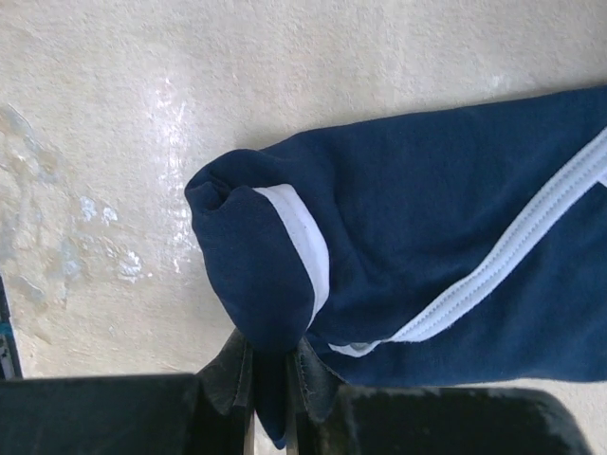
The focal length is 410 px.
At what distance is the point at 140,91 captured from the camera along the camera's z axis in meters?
0.128

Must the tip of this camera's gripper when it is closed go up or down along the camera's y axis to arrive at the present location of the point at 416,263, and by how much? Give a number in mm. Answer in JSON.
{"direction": "up", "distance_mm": 26}

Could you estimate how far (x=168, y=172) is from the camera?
0.137 meters

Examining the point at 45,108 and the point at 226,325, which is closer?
the point at 45,108

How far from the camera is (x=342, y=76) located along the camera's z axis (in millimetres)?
126

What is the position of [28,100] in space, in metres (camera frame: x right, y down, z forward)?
(-0.090, -0.042, 0.129)

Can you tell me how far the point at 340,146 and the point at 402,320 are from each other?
0.062 metres

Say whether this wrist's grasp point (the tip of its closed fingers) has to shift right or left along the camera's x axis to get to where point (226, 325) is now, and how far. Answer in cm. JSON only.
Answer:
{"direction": "left", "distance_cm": 1.8}

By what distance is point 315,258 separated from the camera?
0.116m

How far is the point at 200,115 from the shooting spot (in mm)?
130

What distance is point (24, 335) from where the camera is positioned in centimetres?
16.1

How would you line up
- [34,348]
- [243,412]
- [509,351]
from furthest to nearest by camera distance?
[34,348], [509,351], [243,412]

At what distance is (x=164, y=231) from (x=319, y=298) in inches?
2.45

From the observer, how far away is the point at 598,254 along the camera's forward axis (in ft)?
0.448

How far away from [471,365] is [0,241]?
17.7 centimetres

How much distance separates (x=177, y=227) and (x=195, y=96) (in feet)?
0.150

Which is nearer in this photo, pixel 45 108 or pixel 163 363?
pixel 45 108

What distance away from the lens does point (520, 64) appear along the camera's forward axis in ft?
0.409

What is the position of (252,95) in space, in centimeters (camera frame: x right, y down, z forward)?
(-1.6, -4.1, 12.8)

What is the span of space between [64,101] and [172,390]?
12.8cm

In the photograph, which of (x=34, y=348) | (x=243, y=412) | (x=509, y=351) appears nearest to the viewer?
(x=243, y=412)

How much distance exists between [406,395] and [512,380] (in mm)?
156

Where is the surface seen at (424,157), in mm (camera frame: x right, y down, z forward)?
(36, -21, 127)

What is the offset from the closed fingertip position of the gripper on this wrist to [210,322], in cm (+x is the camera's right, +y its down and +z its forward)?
(-2.5, -0.1, 1.2)

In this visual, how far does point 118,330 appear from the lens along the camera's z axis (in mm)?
159

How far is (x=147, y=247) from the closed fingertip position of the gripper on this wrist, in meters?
0.055

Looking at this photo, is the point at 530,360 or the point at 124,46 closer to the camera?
the point at 124,46
